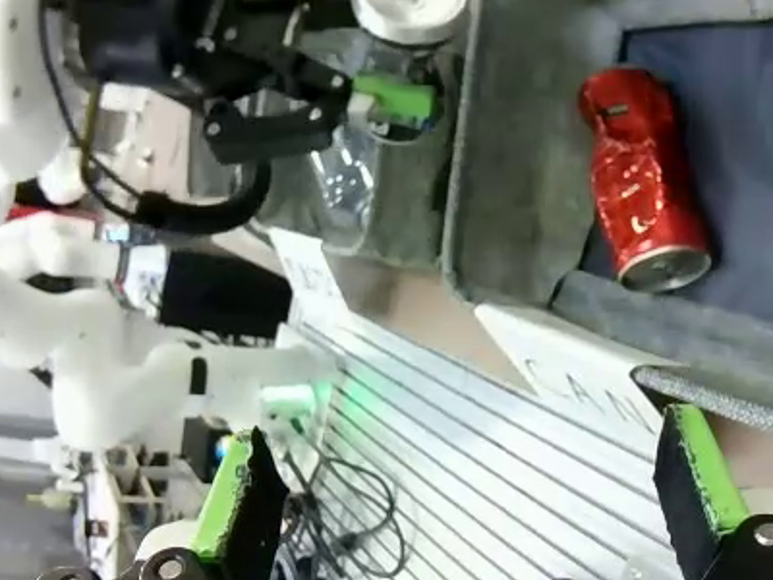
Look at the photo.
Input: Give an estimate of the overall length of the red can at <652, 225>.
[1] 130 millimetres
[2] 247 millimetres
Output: [1]
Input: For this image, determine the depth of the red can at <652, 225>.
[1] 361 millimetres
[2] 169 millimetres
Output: [1]
